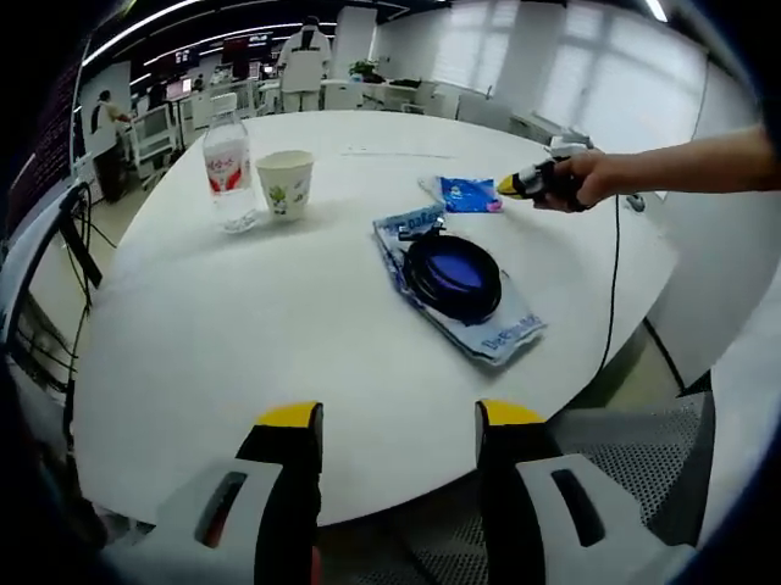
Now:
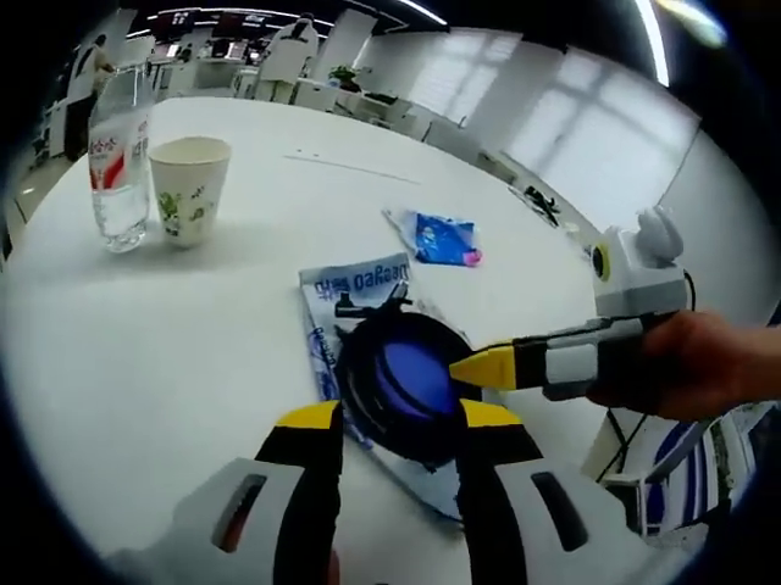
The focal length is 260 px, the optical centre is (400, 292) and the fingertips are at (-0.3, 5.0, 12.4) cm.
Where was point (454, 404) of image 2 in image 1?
[483, 282]
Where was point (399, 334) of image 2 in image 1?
[440, 247]
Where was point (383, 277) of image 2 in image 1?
[428, 219]
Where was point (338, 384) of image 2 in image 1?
[404, 277]
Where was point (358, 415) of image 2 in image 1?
[420, 294]
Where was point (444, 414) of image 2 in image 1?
[477, 288]
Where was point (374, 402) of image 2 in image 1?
[429, 285]
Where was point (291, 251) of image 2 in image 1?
[363, 214]
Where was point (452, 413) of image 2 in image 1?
[482, 287]
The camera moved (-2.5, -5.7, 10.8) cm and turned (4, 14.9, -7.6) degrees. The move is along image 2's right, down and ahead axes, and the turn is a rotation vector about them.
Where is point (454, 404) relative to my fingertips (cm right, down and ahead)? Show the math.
In image 1: (483, 282)
Lens distortion: small
Without the rotation = (483, 282) rotated by (-4, -14.9, 7.6) degrees = (412, 306)
Disparity in y = 306 − 404 = -98 px
Pixels from centre = 306 − 292 = 14 px
Depth = (focal length × move down − pixels from centre × move ahead) / disparity = (260 × (-5.7) − 14 × 10.8) / (-98) = (-1482 − 151.2) / (-98) = -1633.2 / (-98) = 16.7 cm
Right of the camera ≈ 3.8 cm
Down from the camera ≈ 7.7 cm
From the fingertips = (right, down, depth) − fingertips = (3.8, 7.7, 16.7) − (-0.3, 5.0, 12.4) = (4.1, 2.7, 4.3) cm
Between the fingers? no
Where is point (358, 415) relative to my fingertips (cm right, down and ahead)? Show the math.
In image 1: (420, 294)
Lens distortion: too large to triangulate
Estimated depth ≈ 13.8 cm
Right of the camera ≈ -2.4 cm
Down from the camera ≈ 7.1 cm
From the fingertips = (right, down, depth) − fingertips = (-2.4, 7.1, 13.8) − (-0.3, 5.0, 12.4) = (-2.1, 2.1, 1.4) cm
Between the fingers? no
